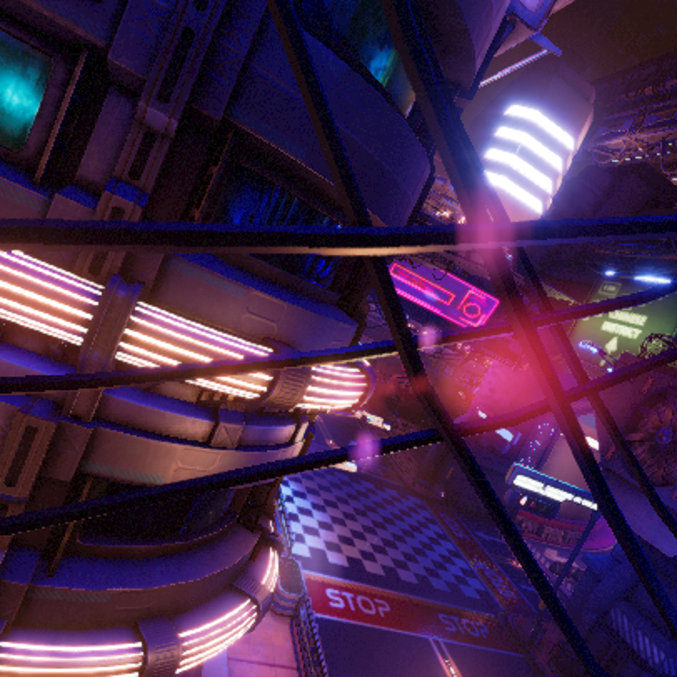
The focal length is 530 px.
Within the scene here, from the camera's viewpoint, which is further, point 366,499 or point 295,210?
point 366,499

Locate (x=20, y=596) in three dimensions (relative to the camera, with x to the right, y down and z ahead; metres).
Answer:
(-4.00, 3.33, 7.08)

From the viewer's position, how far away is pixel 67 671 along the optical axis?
7.06 m

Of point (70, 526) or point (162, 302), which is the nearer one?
point (162, 302)

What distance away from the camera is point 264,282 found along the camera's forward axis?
773cm

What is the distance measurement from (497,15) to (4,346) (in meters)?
8.69

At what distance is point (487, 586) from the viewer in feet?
85.7

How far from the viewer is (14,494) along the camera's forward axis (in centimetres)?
666

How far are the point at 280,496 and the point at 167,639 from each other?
15.4 m

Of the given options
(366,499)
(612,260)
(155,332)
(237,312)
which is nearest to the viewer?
(155,332)

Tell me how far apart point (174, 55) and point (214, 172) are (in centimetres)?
124

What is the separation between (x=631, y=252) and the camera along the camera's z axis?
104ft

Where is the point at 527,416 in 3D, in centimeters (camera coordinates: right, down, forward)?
(45, 18, 120)

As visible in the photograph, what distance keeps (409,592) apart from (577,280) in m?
23.5

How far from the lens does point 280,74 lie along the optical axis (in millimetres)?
6710

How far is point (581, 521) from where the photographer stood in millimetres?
43018

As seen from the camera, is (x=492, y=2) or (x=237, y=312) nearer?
(x=237, y=312)

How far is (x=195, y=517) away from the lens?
9154 millimetres

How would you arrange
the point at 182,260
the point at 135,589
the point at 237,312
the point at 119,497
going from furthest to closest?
1. the point at 135,589
2. the point at 237,312
3. the point at 182,260
4. the point at 119,497

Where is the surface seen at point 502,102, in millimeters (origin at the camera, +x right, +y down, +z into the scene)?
(18906, -26308, 60959)

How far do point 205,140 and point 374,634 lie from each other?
17.6m

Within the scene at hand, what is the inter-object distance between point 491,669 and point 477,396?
23.4 metres

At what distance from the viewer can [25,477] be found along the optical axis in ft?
21.9
